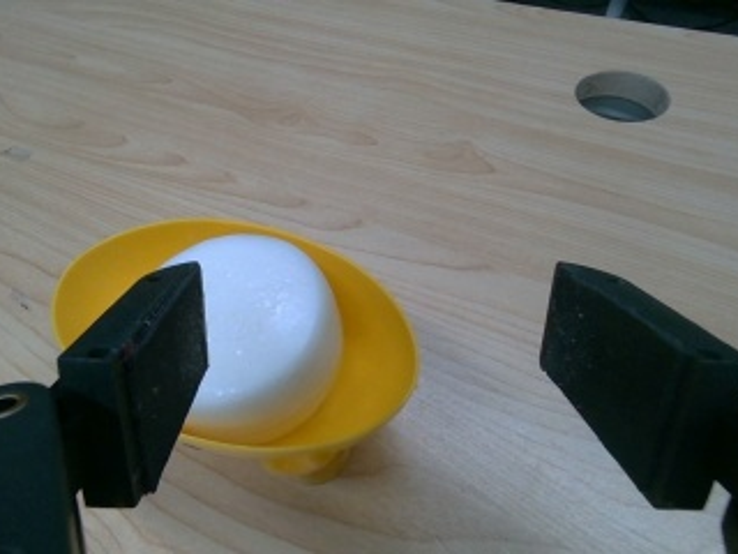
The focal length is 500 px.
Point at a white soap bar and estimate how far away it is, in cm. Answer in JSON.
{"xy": [270, 308], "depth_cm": 14.7}
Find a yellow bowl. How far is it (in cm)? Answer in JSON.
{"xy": [305, 455], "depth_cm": 13.3}
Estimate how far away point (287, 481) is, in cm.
17.9
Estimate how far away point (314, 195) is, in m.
0.266
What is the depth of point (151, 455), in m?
0.071
